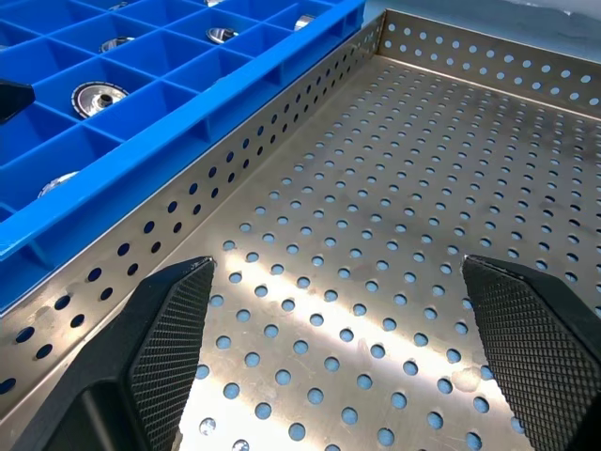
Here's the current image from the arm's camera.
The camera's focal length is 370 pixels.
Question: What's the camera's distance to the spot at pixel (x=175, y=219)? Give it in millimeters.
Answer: 203 millimeters.

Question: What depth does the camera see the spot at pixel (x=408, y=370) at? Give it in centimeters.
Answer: 17.7 centimeters.

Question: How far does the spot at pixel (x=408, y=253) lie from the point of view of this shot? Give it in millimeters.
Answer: 227 millimeters.

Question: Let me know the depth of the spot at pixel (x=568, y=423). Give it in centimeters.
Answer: 6.3 centimeters.

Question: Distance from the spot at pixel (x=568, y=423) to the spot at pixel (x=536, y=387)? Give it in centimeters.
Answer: 0.8 centimeters.

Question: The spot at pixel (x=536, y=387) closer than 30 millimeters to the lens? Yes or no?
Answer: No.

